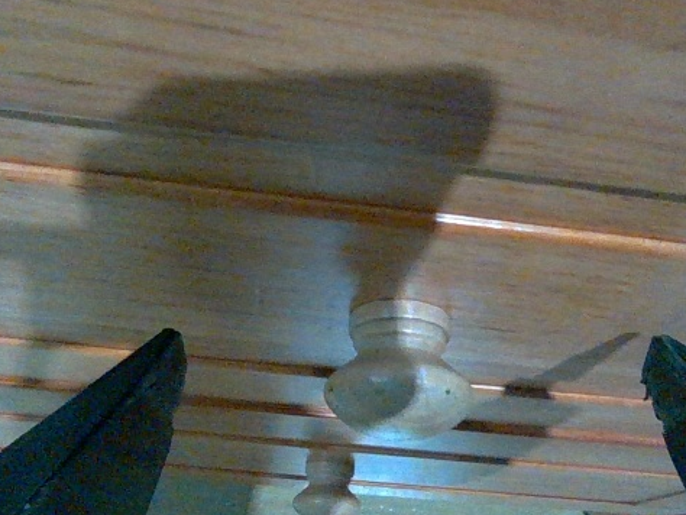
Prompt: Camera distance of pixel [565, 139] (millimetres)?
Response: 64 mm

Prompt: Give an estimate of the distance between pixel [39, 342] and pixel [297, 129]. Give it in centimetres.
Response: 9.3 cm

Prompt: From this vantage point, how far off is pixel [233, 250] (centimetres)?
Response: 8.6 cm

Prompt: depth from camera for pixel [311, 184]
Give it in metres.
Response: 0.073 m

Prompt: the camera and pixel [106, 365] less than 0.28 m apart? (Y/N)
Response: Y

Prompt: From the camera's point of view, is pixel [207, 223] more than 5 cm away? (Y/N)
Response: Y

